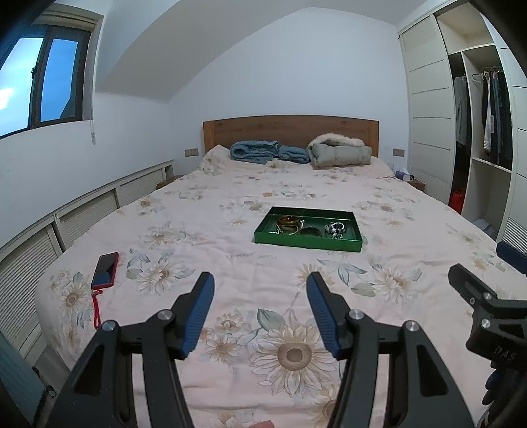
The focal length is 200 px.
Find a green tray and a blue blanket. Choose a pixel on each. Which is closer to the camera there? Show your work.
Green tray: at (315, 217), depth ≈ 71.0 cm
Blue blanket: at (259, 152), depth ≈ 166.8 cm
Comparison: 71.0 < 166.8
Closer: green tray
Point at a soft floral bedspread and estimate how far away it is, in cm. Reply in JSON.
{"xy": [260, 363], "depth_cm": 24.9}
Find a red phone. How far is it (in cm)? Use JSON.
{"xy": [107, 265], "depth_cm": 46.4}
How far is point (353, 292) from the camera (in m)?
0.365
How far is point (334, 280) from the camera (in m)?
0.406
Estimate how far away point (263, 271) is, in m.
0.451
